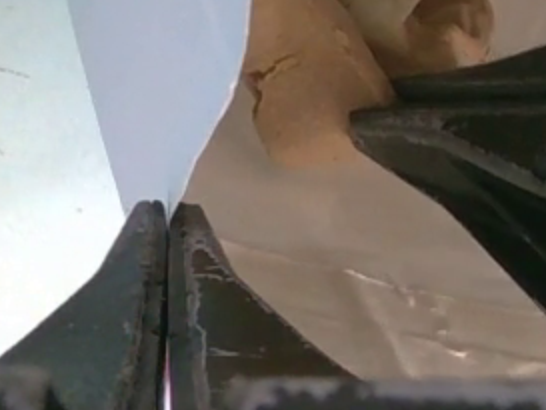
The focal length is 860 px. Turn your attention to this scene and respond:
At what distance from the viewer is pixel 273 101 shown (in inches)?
9.09

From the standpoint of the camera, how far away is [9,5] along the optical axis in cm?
34.2

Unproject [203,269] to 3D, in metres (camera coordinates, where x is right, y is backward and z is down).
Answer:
(-0.009, -0.111, 0.008)

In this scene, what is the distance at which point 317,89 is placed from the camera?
224 mm

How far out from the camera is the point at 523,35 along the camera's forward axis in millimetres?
340

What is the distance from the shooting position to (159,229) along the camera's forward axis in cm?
12.9

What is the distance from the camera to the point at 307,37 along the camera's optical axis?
0.729 ft

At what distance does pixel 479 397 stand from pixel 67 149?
332 millimetres

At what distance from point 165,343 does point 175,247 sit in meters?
0.03

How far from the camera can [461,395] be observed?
35mm

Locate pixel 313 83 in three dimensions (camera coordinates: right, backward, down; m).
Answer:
(0.010, -0.224, -0.032)

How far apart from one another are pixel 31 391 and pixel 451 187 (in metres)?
0.17

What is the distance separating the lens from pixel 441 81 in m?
0.19

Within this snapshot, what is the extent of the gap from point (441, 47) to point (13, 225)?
181 mm

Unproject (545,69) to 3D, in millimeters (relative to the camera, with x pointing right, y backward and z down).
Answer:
(50, -164, -26)

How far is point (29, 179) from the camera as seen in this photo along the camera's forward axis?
345 mm
